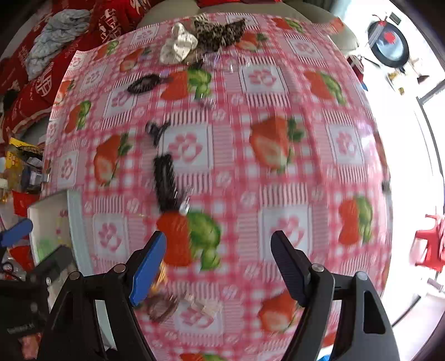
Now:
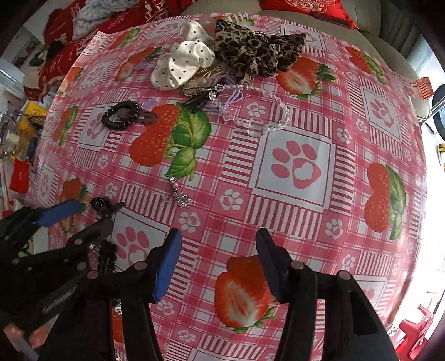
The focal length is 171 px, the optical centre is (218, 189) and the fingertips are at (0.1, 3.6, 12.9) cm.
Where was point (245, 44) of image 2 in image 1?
[213, 31]
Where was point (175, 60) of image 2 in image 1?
[177, 45]
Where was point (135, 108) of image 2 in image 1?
[155, 76]
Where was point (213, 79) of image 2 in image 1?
[199, 53]
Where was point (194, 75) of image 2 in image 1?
[189, 53]
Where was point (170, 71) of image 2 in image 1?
[176, 52]
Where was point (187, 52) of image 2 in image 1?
[184, 39]
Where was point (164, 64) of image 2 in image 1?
[167, 50]
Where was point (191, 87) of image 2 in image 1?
[189, 60]
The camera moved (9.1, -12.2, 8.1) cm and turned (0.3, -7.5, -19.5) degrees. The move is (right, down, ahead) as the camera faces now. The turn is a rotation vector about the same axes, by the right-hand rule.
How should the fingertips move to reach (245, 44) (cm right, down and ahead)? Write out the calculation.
Same point in image 1: (213, 31)
Lens distortion: too large to triangulate
Depth by eye ≈ 13.4 cm
Right of the camera ≈ 2.9 cm
Down from the camera ≈ -15.9 cm
From the fingertips = (right, down, depth) - fingertips = (2.9, -15.9, 13.4) - (0.1, 3.6, 12.9) = (2.8, -19.5, 0.5) cm
Between the fingers? no
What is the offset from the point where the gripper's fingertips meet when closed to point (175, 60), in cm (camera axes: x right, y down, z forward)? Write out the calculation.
Same point in image 1: (177, 45)
Lens distortion: too large to triangulate
Depth by eye ≈ 14.1 cm
Right of the camera ≈ -4.6 cm
Down from the camera ≈ -13.9 cm
From the fingertips = (right, down, depth) - fingertips = (-4.6, -13.9, 14.1) - (0.1, 3.6, 12.9) = (-4.7, -17.5, 1.2) cm
Between the fingers? no
